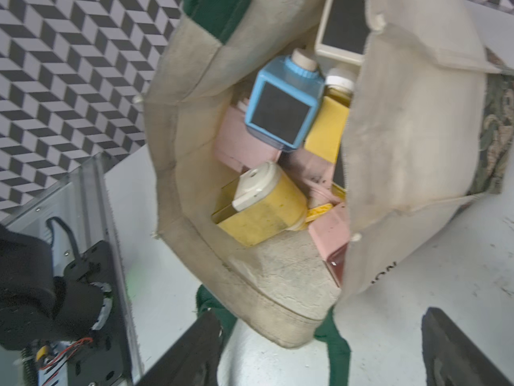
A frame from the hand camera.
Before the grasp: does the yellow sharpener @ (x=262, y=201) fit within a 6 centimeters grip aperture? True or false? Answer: false
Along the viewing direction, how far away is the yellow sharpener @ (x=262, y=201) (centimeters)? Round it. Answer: Roughly 27 centimeters from the viewpoint.
